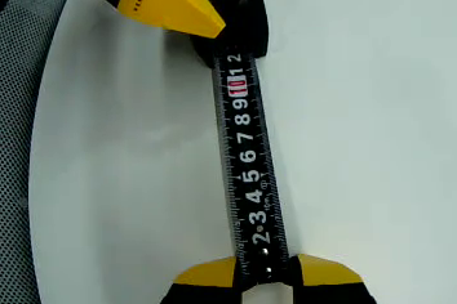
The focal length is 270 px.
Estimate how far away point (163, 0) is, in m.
0.098
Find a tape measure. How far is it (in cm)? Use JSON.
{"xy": [261, 251], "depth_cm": 11.2}
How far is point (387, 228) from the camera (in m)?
0.125
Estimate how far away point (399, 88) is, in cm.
15.0
